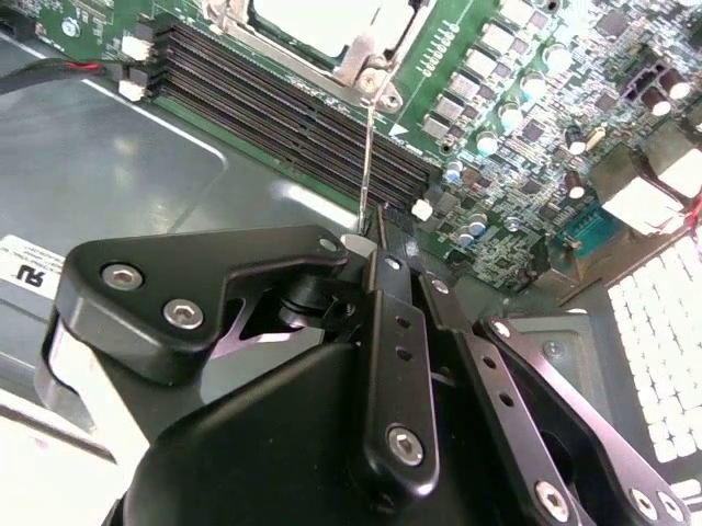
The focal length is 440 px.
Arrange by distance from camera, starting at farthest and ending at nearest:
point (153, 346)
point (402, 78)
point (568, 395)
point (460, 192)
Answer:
point (460, 192) → point (402, 78) → point (568, 395) → point (153, 346)

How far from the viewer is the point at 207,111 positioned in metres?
0.210

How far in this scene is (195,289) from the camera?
0.079 m

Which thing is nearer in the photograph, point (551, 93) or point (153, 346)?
point (153, 346)

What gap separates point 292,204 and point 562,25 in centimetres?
13.7

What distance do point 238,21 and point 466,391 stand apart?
6.50 inches

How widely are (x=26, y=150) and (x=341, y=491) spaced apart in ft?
0.606

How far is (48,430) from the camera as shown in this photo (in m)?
0.120

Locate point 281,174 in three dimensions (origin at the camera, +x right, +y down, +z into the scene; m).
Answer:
(-0.036, -0.045, 0.228)

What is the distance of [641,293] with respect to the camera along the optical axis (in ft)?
0.544

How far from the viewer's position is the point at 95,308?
67 millimetres

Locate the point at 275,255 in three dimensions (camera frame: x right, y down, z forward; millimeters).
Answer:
(-17, -1, 99)

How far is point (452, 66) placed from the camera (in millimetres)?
173

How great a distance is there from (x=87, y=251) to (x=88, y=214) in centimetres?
10.7

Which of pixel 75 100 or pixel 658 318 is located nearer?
pixel 658 318

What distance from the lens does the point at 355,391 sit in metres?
0.075

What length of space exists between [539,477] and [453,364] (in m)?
0.031

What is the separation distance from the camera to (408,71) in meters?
0.178

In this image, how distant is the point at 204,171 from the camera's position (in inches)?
8.18

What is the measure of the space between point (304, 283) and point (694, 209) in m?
0.150

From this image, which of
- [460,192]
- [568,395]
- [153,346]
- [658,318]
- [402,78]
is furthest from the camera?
[460,192]

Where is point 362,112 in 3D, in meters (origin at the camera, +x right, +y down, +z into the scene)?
(0.006, -0.067, 0.194)

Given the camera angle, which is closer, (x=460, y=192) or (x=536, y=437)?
(x=536, y=437)
